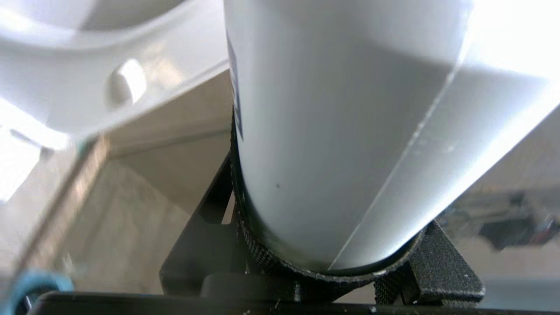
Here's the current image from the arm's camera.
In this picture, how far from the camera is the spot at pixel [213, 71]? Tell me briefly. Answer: 10.6 inches.
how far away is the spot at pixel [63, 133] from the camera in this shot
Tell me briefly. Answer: Close to 11.8 inches.
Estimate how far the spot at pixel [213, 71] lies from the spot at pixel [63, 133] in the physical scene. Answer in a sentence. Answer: It's about 7.1 inches.
